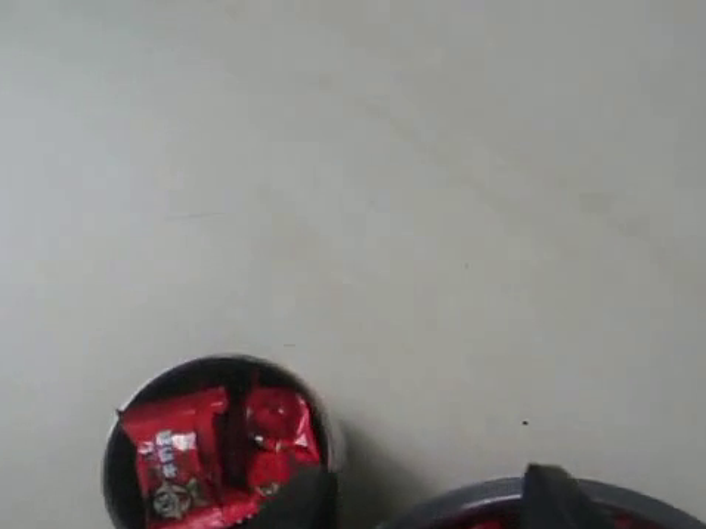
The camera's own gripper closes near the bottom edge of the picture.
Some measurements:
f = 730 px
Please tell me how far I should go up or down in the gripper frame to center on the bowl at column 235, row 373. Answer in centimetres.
Down by 2.3 centimeters
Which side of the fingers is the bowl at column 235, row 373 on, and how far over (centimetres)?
Left by 6.1 centimeters
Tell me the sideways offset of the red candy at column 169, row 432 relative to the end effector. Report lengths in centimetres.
Left by 7.6 centimeters
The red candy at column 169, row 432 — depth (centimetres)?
21.4 centimeters
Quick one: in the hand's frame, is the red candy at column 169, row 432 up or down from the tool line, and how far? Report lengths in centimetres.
Down by 3.2 centimeters
